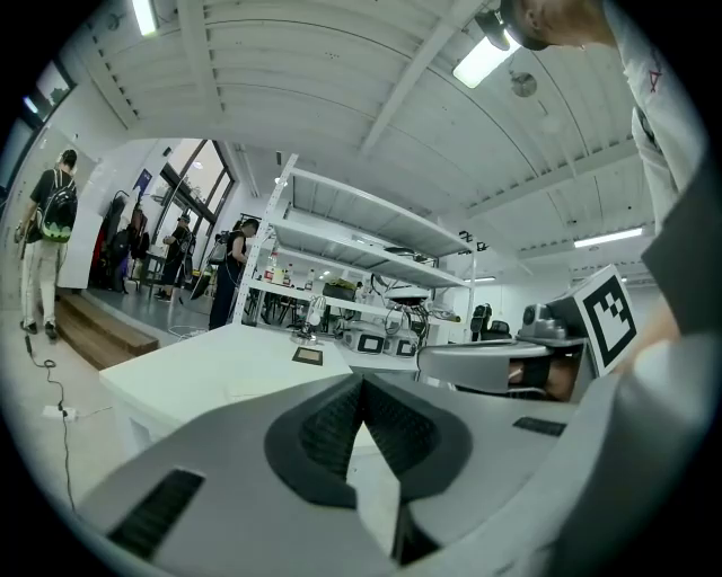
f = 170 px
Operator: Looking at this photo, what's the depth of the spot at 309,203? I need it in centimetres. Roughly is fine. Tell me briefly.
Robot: From where the picture was taken, the spot at 309,203 is about 148 cm away.
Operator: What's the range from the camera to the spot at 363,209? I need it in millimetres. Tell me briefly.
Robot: In this image, the depth of the spot at 363,209 is roughly 1440 mm.
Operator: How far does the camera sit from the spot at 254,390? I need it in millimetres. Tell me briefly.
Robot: The z-distance from the camera to the spot at 254,390 is 313 mm.
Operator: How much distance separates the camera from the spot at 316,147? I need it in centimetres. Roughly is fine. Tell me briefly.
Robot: Along the camera's viewing axis, the spot at 316,147 is 164 cm out.
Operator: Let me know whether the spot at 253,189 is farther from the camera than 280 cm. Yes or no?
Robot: Yes.
